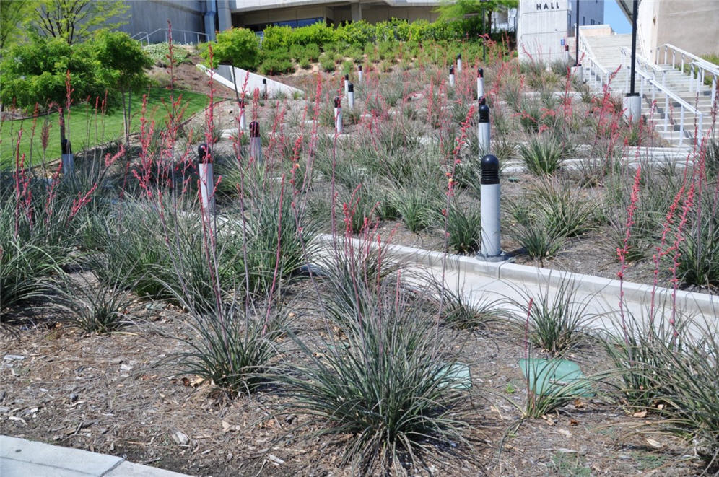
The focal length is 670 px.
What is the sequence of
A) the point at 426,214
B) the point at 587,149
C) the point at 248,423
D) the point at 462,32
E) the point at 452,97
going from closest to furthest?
the point at 248,423 < the point at 426,214 < the point at 587,149 < the point at 452,97 < the point at 462,32

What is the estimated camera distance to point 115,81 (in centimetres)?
1242

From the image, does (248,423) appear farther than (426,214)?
No

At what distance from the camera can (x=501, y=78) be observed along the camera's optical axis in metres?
15.8

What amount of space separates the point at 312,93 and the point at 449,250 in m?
13.4

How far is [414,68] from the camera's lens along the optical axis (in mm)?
23922

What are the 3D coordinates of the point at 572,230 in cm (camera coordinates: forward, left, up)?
(678, -215, 8)

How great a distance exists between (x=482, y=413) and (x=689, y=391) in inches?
39.9

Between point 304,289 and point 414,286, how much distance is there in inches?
36.8

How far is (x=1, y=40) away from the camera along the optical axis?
17.5m

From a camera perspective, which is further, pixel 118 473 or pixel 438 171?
pixel 438 171

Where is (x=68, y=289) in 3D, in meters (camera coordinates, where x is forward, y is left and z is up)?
(4.75, 2.06, -0.36)

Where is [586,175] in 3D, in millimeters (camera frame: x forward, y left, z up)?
(8586, -2902, 803)

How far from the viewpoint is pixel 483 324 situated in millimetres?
4766

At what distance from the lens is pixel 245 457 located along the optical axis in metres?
3.27

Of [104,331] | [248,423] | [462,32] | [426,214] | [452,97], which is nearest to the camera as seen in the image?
[248,423]

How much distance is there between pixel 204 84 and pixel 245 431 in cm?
2423

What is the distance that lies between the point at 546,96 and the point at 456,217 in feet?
27.8

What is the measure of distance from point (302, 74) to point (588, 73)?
14358mm

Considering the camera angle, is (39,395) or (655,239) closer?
(39,395)

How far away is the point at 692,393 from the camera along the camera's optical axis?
3145mm

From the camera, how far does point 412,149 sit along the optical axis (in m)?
10.1

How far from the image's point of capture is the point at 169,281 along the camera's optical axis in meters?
5.07
